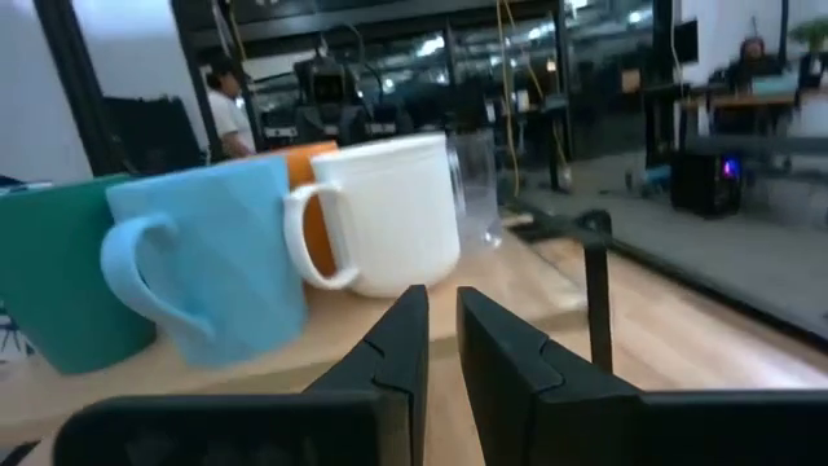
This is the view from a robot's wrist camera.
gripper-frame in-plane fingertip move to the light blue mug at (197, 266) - Left 11.0 cm, then down 2.8 cm.
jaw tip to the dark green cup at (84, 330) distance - 22.7 cm.
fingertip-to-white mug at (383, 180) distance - 13.1 cm.
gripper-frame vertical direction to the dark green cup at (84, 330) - Down.
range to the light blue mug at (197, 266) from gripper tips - 13.9 cm.
